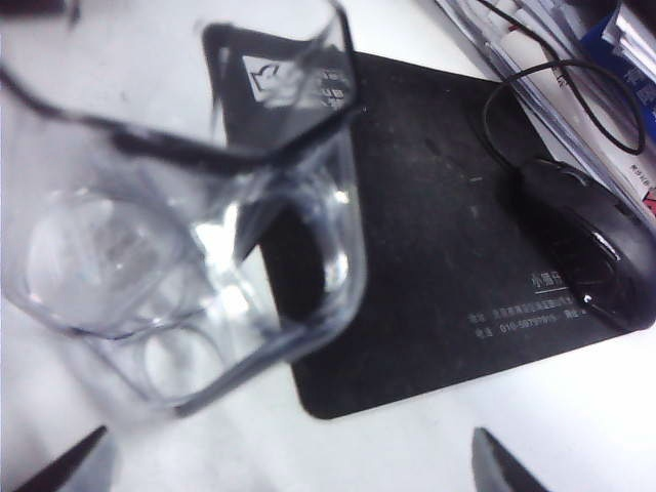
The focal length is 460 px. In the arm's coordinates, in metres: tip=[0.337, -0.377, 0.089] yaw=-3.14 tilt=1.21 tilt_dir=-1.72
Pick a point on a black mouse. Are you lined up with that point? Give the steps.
Black mouse: at (585, 246)
Going straight down, the gripper lands at: (223, 490)
Gap right in the picture ~ 0.177 m
Gap up in the picture ~ 0.139 m
Picture right, in the arm's axes = (cos(yaw), sin(yaw)) = (cos(-3.14), sin(-3.14)) = (-1.000, -0.002)
Picture up, in the arm's axes = (-sin(yaw), cos(yaw)) = (0.002, -1.000)
Move = gap right * picture right + gap up * picture up = 0.177 * (-1.000, -0.002) + 0.139 * (0.002, -1.000) = (-0.177, -0.139) m
Target = tip + move = (0.337, -0.377) + (-0.177, -0.139) = (0.160, -0.516) m
Length of the move = sqrt((-0.177)**2 + (-0.139)**2) = 0.225 m
Lined up (within 0.02 m)? 0.225 >= 0.02, so no
